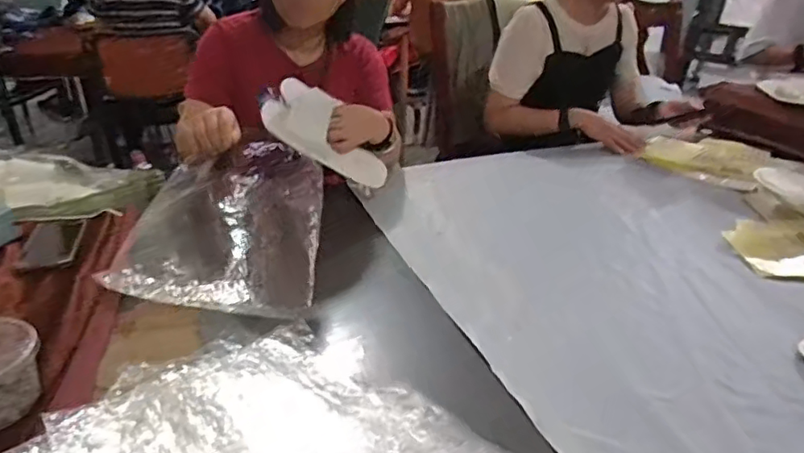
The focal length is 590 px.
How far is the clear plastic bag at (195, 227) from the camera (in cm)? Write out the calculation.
Edges: (93, 277), (315, 276)
Real size ≈ 33.9 cm
Size in the image = sqrt((315 - 93)^2 + (277 - 276)^2) = 222 px
Distance from the camera = focal length * real size / size in the image = 590 * 33.9 / 222 = 90.1 cm
